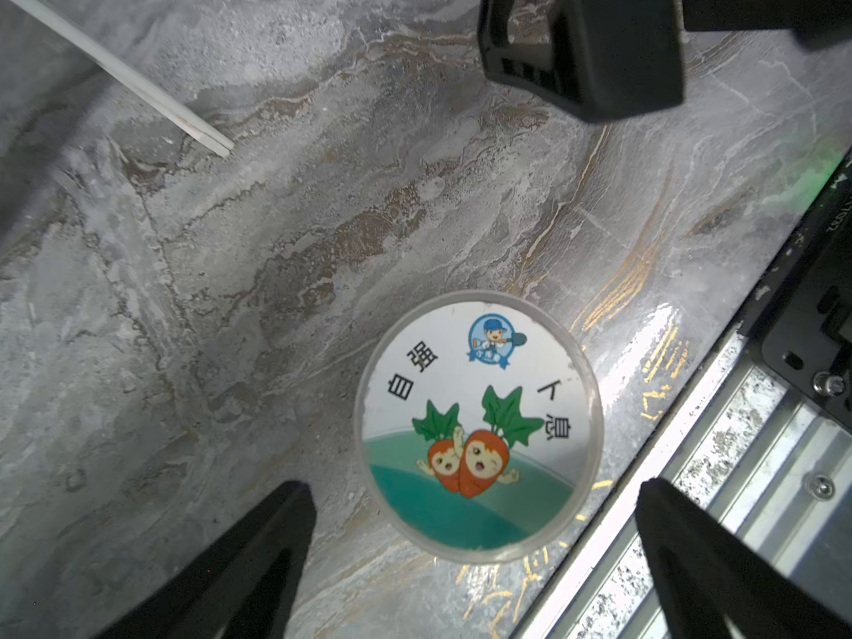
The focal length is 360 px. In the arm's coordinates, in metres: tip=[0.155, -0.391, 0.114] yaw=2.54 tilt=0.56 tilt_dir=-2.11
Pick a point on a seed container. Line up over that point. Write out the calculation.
Seed container: at (477, 426)
Spot straight below the gripper: (478, 473)
Offset right in the image ≈ 0.000 m
Offset up in the image ≈ 0.014 m
Image right, in the arm's axes = (cos(yaw), sin(yaw)) = (cos(2.54), sin(2.54)) = (-0.824, 0.566)
Image up, in the arm's axes = (-sin(yaw), cos(yaw)) = (-0.566, -0.824)
Move = offset right × image right + offset up × image up = 0.000 × (-0.824, 0.566) + 0.014 × (-0.566, -0.824) = (-0.008, -0.012) m
Goal = tip + move = (0.155, -0.391) + (-0.008, -0.012) = (0.147, -0.403) m
Distance to move = √((-0.008)² + (-0.012)²) = 0.014 m
Lined up before the move (within 0.02 m)? 0.014 < 0.02, so yes
